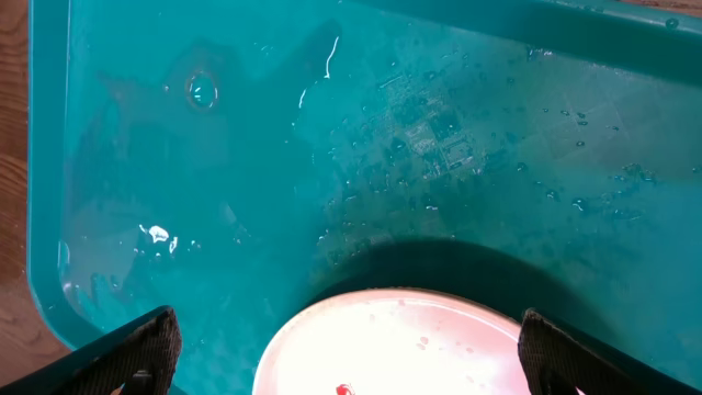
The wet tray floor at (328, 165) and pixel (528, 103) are 3.6 inches apart.
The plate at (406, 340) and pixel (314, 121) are 4.5 inches apart.
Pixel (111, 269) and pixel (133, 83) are 5.4 inches apart.
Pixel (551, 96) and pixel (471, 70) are 1.3 inches apart.
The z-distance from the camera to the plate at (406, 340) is 6.7 inches.
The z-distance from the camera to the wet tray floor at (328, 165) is 7.0 inches.
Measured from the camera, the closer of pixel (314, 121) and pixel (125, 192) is pixel (314, 121).
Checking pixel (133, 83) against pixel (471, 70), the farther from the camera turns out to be pixel (133, 83).
